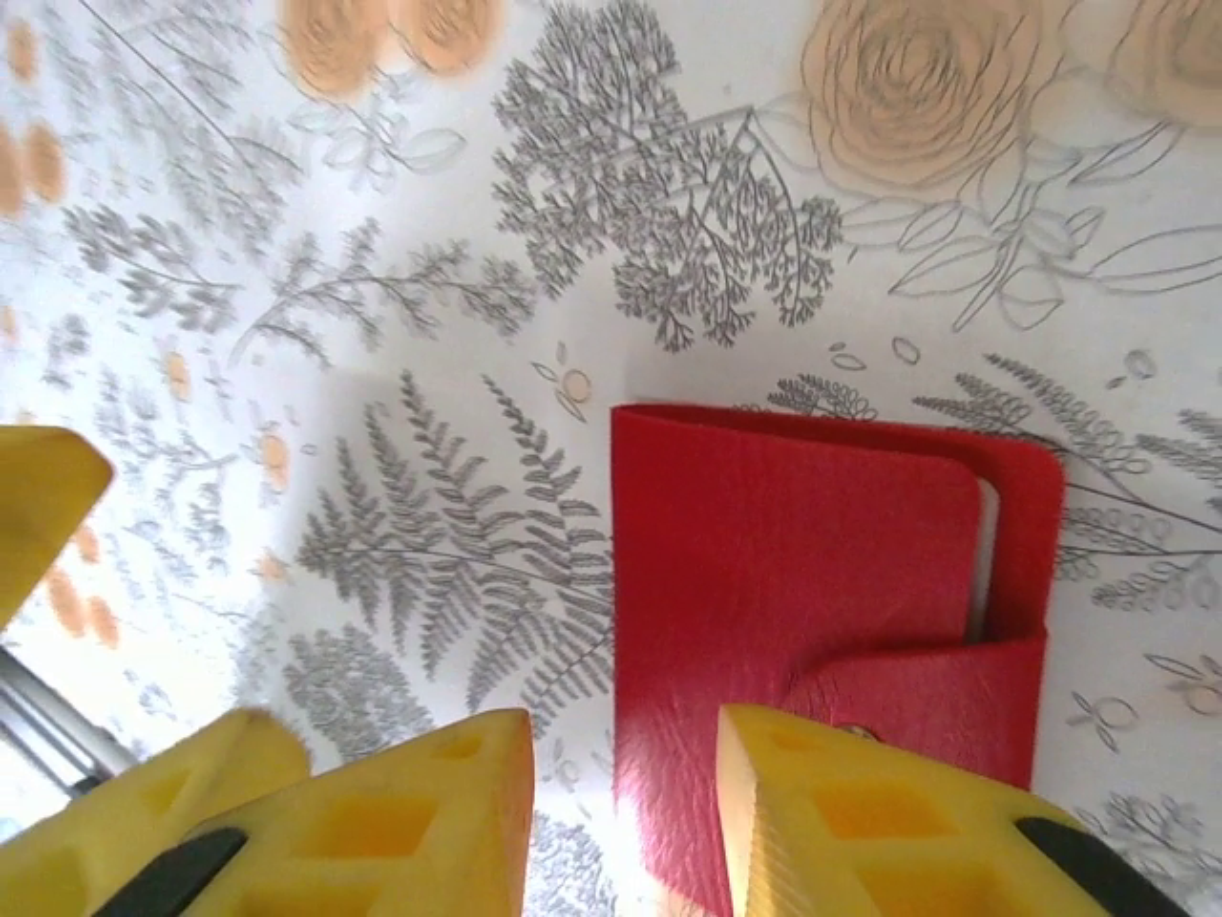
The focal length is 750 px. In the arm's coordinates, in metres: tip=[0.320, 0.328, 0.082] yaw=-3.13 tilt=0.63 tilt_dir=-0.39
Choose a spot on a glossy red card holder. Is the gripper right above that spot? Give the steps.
Glossy red card holder: pixel (795, 553)
Where the gripper would land: (784, 599)
Error right in the picture ~ 0.001 m
Error up in the picture ~ 0.009 m
Picture right, in the arm's axes = (cos(yaw), sin(yaw)) = (cos(-3.13), sin(-3.13)) = (-1.000, -0.012)
Picture up, in the arm's axes = (-sin(yaw), cos(yaw)) = (0.012, -1.000)
Move = error right * picture right + error up * picture up = 0.001 * (-1.000, -0.012) + 0.009 * (0.012, -1.000) = (-0.001, -0.009) m
Target = tip + move = (0.320, 0.328) + (-0.001, -0.009) = (0.319, 0.319) m
Length of the move = sqrt((-0.001)**2 + (-0.009)**2) = 0.009 m
Lined up (within 0.02 m)? 0.009 < 0.02, so yes
